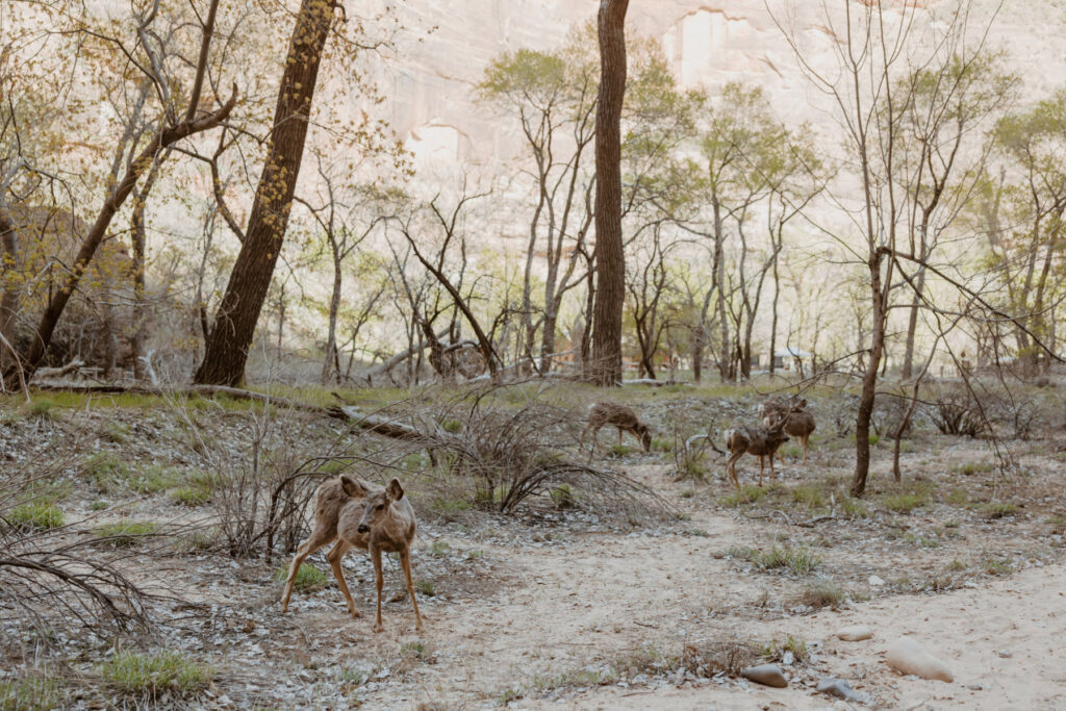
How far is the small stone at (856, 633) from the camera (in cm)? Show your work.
Edges: (836, 636), (872, 630)
Real span ~ 24.4 cm
Apparent span = sqrt((872 - 836)**2 + (636 - 630)**2) = 36 px
Focal length ~ 810 px
Depth = focal length * real span / apparent span = 810 * 24.4 / 36 = 549.0 cm
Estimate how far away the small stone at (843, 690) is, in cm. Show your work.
Edges: (818, 682), (870, 698)
Real span ~ 30.1 cm
Apparent span = sqrt((870 - 818)**2 + (698 - 682)**2) = 54 px
Depth = focal length * real span / apparent span = 810 * 30.1 / 54 = 451.5 cm
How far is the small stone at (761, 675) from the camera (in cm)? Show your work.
Edges: (741, 671), (788, 683)
Real span ~ 27.9 cm
Apparent span = sqrt((788 - 741)**2 + (683 - 671)**2) = 49 px
Depth = focal length * real span / apparent span = 810 * 27.9 / 49 = 461.2 cm
